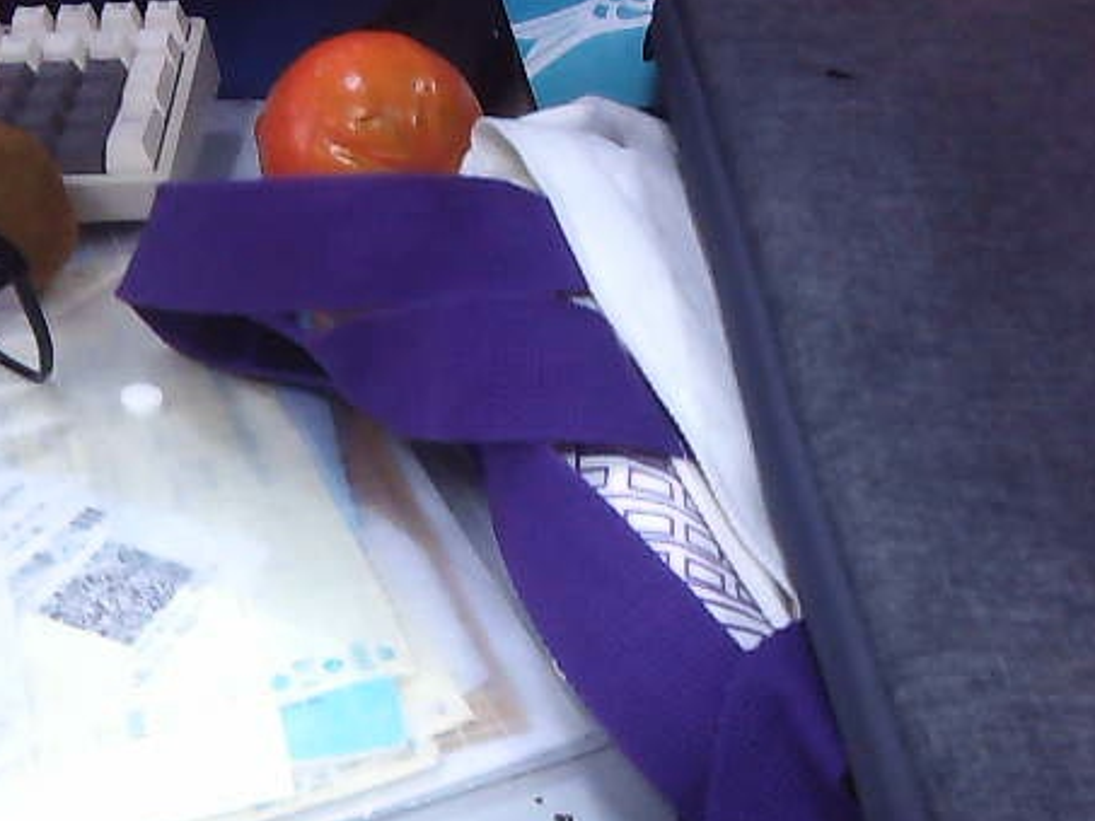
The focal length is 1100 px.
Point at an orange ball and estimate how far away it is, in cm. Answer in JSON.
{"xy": [371, 105], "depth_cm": 35.8}
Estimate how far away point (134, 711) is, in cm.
24.6
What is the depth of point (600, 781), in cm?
24.2
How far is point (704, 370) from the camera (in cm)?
26.4
